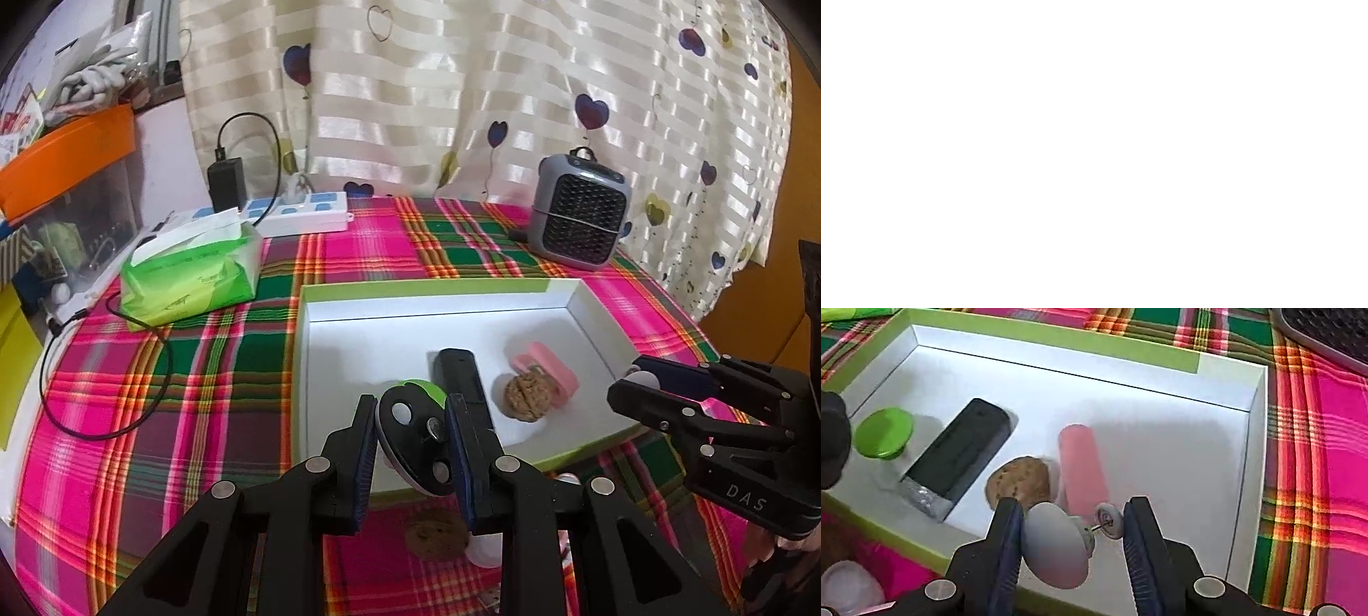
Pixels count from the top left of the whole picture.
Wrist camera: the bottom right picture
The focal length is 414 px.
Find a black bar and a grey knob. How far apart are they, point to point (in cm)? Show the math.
Black bar: at (964, 452), depth: about 19.8 cm
Grey knob: at (1054, 547), depth: about 10.5 cm
Gap across the image: about 5.0 cm
Depth gap = 19.8 - 10.5 = 9.3 cm
Straight-line distance = sqrt(gap across the image^2 + depth gap^2) = sqrt(5.0^2 + 9.3^2) = 10.6 cm
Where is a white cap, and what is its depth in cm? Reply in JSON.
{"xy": [847, 587], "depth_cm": 14.6}
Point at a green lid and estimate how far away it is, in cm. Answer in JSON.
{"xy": [883, 431], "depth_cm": 19.4}
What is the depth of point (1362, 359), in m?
0.23
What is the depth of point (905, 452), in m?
0.22
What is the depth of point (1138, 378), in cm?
23.9
